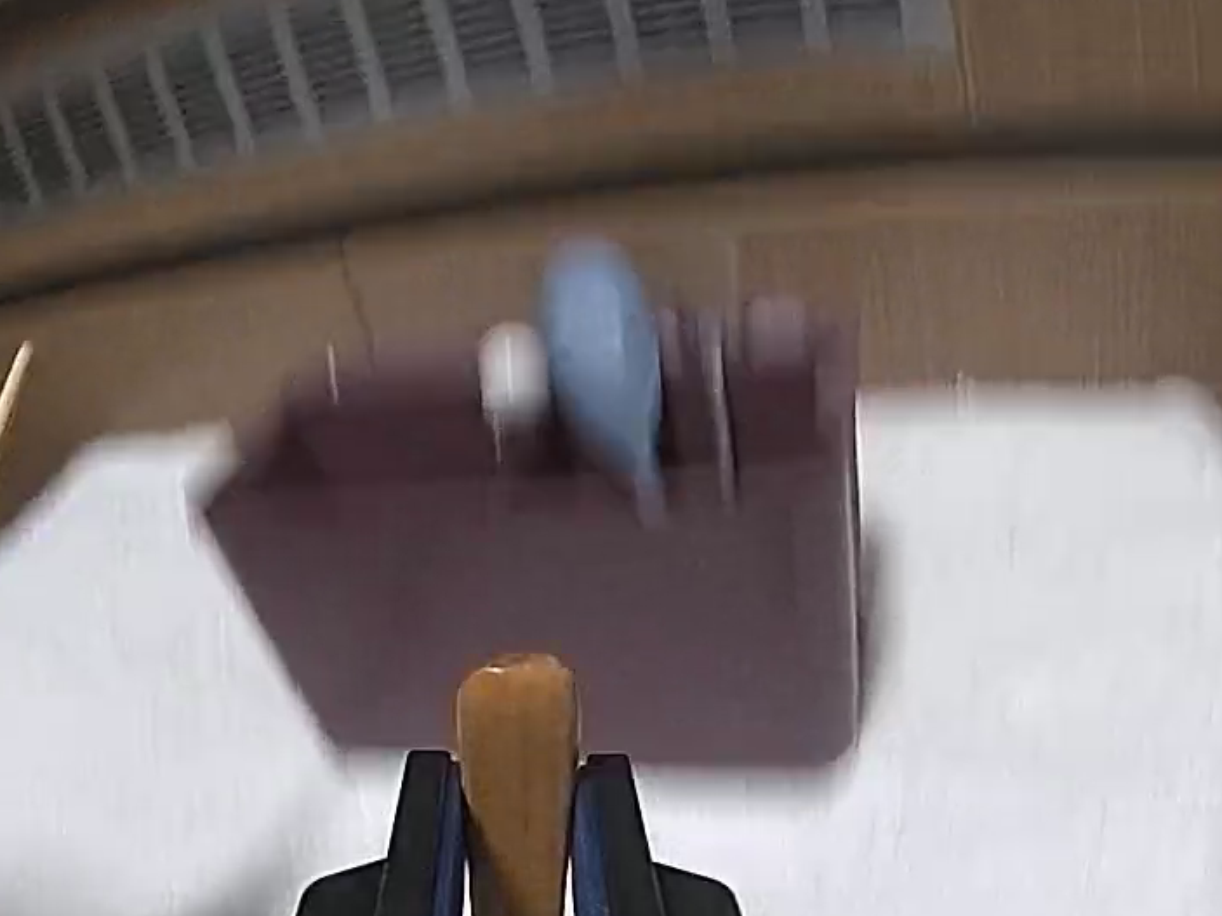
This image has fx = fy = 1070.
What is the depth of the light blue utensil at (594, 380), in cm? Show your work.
Real size ≈ 3.2 cm
Edge pixels: (550, 387), (660, 371)
Apparent size = √((660 − 550)² + (387 − 371)²) = 111 px
Depth = focal length × real size / apparent size = 1070 × 3.2 / 111 = 30.8 cm
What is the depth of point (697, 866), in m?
0.285
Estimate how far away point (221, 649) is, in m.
0.429
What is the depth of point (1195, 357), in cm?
38.6
